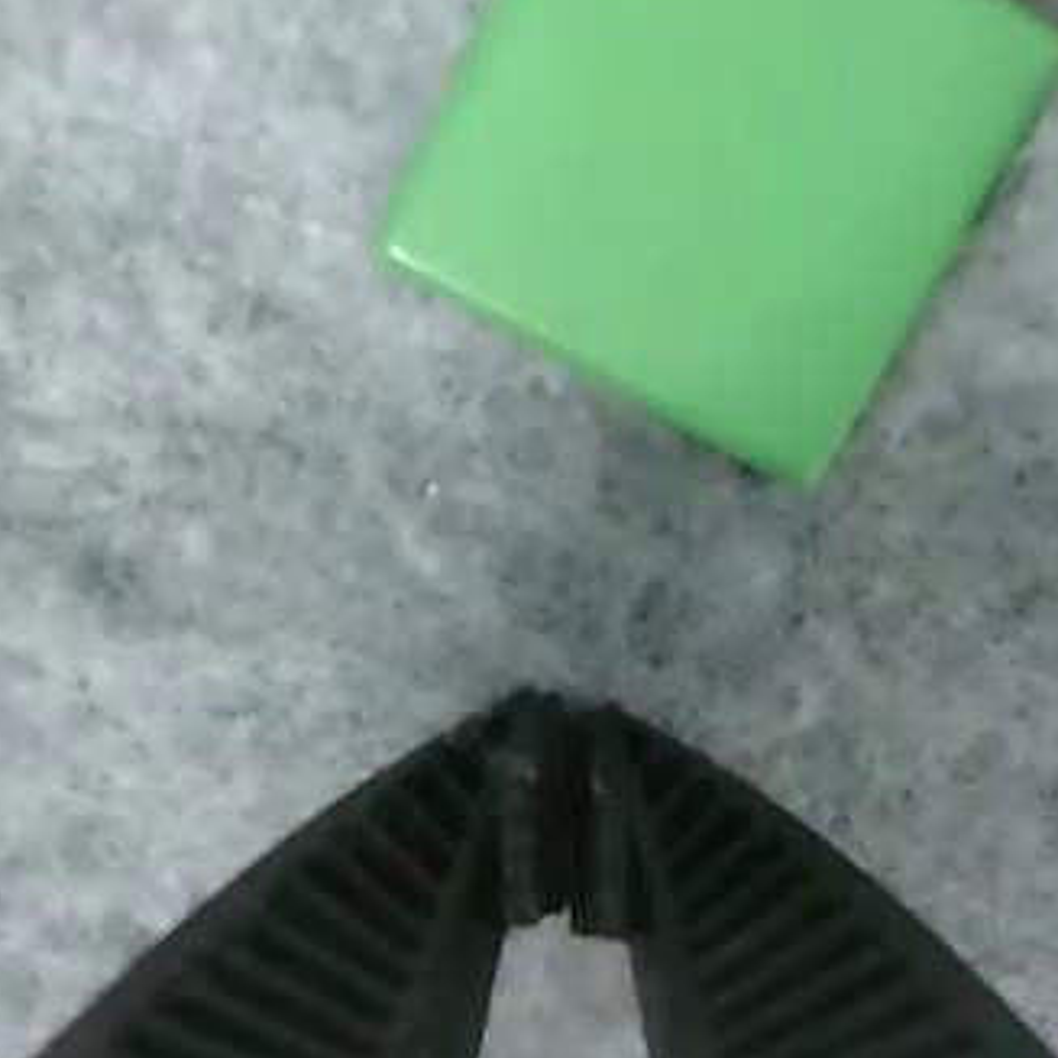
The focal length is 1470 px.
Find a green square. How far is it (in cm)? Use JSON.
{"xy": [729, 118], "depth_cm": 9.6}
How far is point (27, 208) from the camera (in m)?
0.105
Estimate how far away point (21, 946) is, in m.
0.120
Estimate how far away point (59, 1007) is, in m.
0.122
